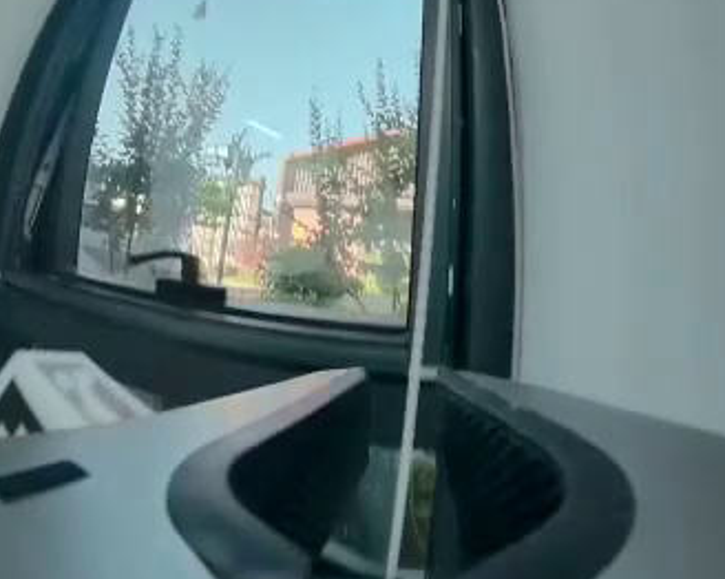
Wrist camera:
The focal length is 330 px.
Please report the distance between the lens and the spot at (131, 230). Tell me briefly.
Seen from the camera, the spot at (131, 230) lies at a depth of 48.8 cm.
What distance is the spot at (341, 76) from the camera at? Tell me briefly.
From the lens, the spot at (341, 76) is about 39.1 cm away.
How far does the spot at (253, 288) sit from the spot at (131, 230)? Tell me briefly.
Measured point to point, the spot at (131, 230) and the spot at (253, 288) are 24.5 cm apart.
